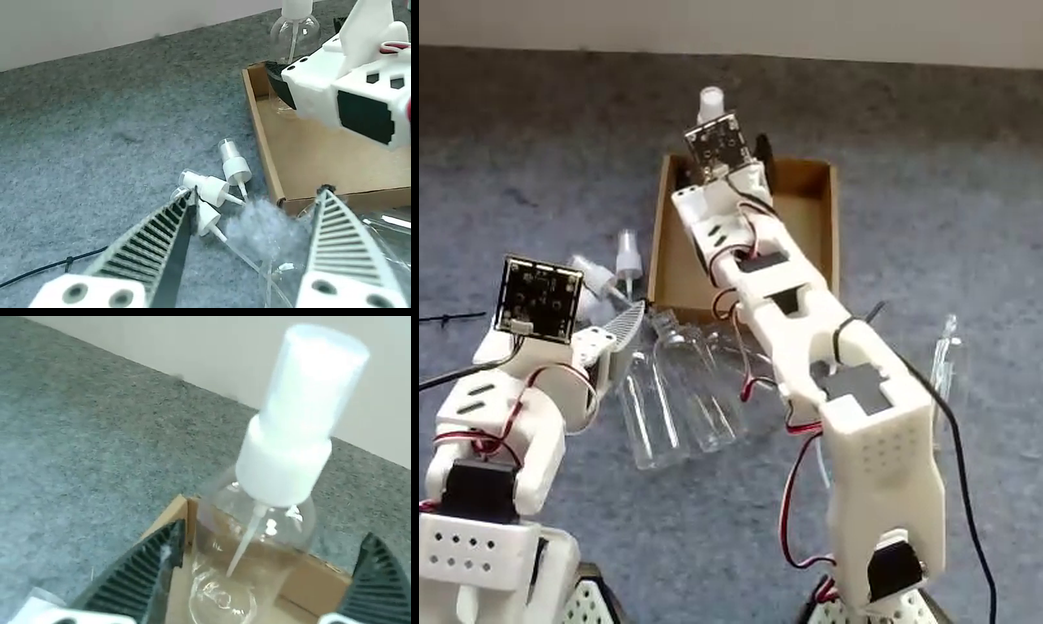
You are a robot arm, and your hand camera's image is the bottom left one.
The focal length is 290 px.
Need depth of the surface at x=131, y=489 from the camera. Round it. Maybe 21 cm.
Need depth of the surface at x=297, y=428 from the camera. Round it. Maybe 7 cm.
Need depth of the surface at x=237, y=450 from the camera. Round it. Maybe 25 cm.
